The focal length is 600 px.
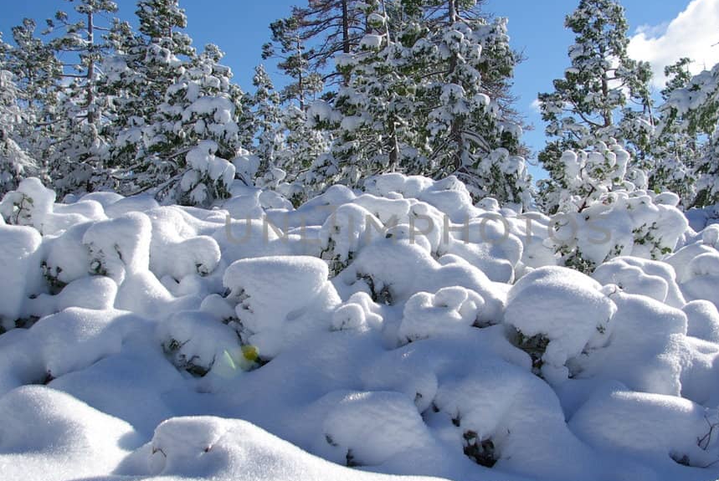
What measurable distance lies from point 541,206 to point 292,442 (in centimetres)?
1359

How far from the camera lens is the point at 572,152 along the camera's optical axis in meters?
5.98

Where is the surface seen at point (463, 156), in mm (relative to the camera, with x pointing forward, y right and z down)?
(12757, 2280, -1819)

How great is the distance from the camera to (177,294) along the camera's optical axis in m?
4.60

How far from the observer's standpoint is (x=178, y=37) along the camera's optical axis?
19389 millimetres

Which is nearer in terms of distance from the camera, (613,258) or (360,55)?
(613,258)

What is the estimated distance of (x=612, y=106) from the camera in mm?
17203

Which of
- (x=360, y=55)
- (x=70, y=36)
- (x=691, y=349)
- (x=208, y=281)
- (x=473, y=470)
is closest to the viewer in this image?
(x=473, y=470)

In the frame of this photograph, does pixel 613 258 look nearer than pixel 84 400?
No

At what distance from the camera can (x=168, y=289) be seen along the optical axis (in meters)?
4.66

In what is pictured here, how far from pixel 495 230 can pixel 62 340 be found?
3546 mm

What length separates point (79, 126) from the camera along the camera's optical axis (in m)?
20.8

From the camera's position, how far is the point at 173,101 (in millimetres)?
14629

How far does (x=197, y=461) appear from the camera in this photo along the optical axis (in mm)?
2702

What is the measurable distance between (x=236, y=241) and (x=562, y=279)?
279cm

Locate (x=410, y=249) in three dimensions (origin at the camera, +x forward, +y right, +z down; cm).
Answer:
(454, 40, 6)

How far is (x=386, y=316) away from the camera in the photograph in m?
4.05

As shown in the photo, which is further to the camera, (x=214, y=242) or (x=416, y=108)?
(x=416, y=108)

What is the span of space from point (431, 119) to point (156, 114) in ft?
21.8

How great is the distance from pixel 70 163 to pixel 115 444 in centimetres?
1924

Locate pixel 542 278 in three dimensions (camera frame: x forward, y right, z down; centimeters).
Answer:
(390, 123, 25)

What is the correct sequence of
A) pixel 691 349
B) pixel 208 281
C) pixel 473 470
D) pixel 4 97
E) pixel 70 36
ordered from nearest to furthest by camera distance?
pixel 473 470 → pixel 691 349 → pixel 208 281 → pixel 4 97 → pixel 70 36

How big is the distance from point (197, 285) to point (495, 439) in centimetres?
251
